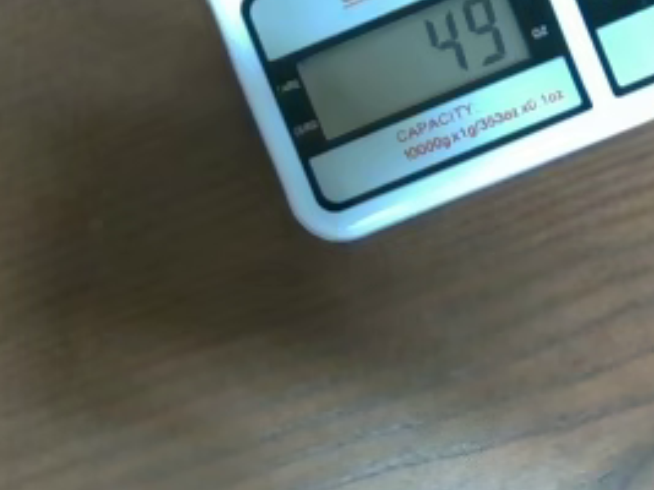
Teleop here, how wide is the display at (x=451, y=42) so I can set the jaws (millimeters)? Number only. 20
How long is the display at (x=451, y=42) at its longest point (millimeters)? Number only. 51
Checking: how far is the display at (x=451, y=42) from my camera right now (millimeters)? Number only. 184
